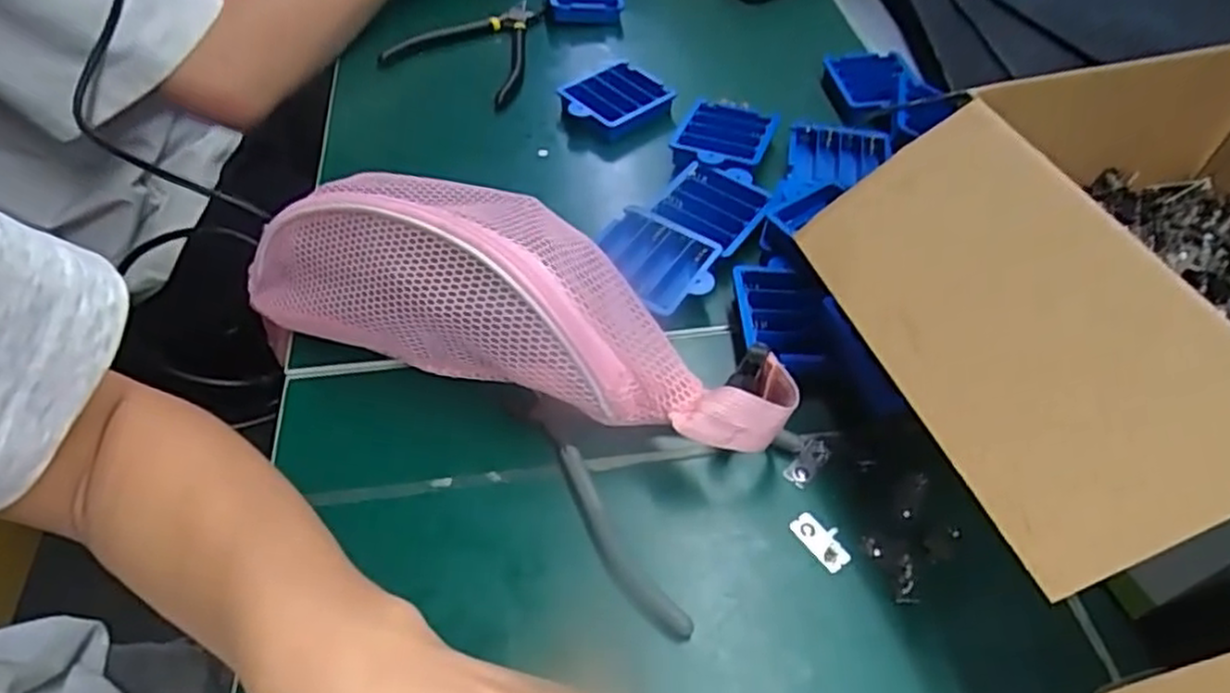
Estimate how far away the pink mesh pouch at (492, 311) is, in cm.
38.9
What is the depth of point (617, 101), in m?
0.55
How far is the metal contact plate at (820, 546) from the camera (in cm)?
35.0
